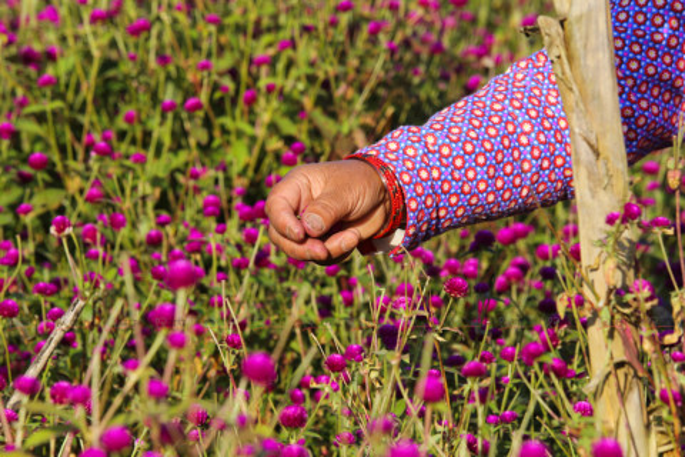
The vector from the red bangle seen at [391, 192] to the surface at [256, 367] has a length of 34.4 cm.
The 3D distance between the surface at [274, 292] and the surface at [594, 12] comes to 58.6 cm.
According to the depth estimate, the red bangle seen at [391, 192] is 103.3 cm from the camera.
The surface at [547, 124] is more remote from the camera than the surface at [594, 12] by 24.9 cm.
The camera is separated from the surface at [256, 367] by 71.7 cm.
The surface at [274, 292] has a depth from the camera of 133.0 cm.
